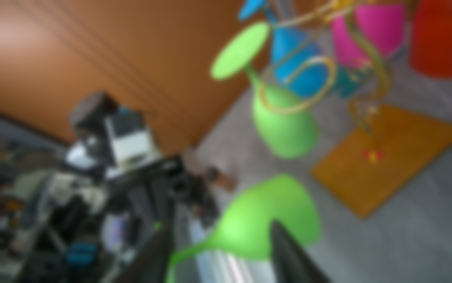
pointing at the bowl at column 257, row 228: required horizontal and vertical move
Right: 0.039 metres, down: 0.064 metres

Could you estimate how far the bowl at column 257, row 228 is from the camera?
Approx. 0.163 metres

